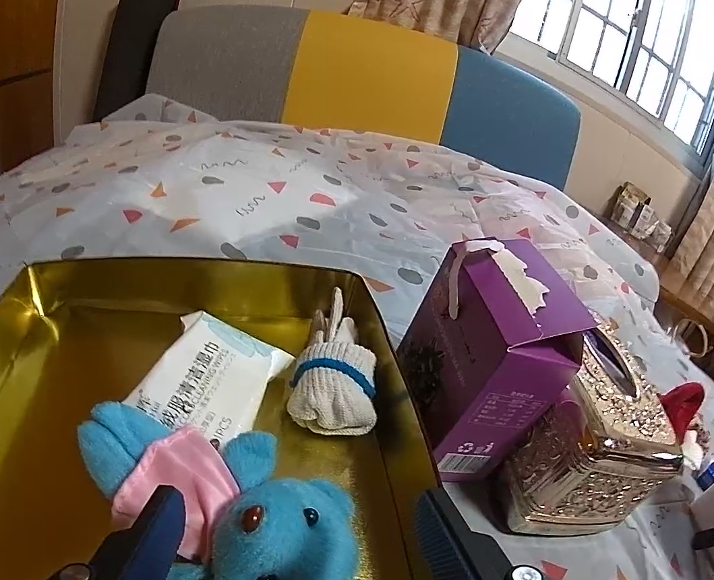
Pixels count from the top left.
Which is closer: point (197,121), point (104,477)? Tell me briefly.
Point (104,477), it seems.
I'd like the distance from the camera to point (615,415). Tell me briefly.
0.207 m, roughly.
Report the depth value at point (583,366). Tell me briefly.
It's roughly 0.235 m from the lens.
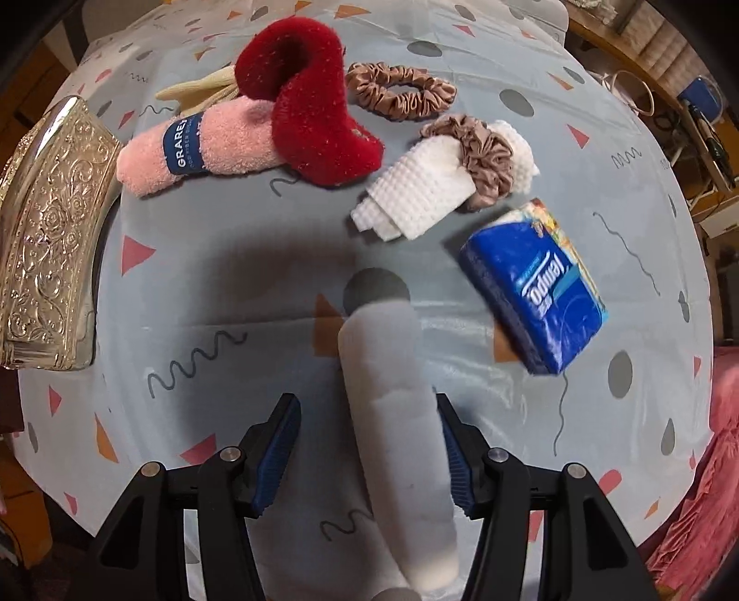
Which is closer: point (272,453), point (386,473)? Tell me briefly.
Point (272,453), it seems.
I'd like the distance from the camera to point (500,135). Tell me briefly.
0.098 m, roughly.
Report the depth value at point (435,172). Tell me briefly.
It's roughly 0.111 m from the lens.
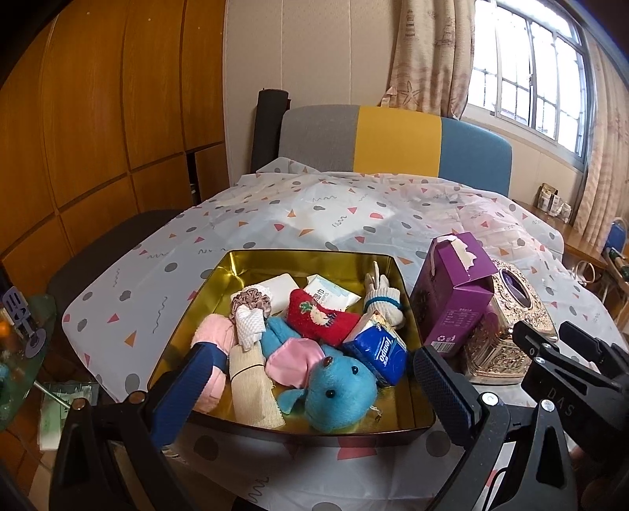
Which is closer: point (137,337), point (433,114)? Tell me briefly.
Point (137,337), it seems.
I'd like the distance from the camera to point (289,315). Tell me briefly.
0.262 m, roughly.
Report the depth value at point (281,442). Tell me briefly.
It's roughly 0.194 m from the lens.
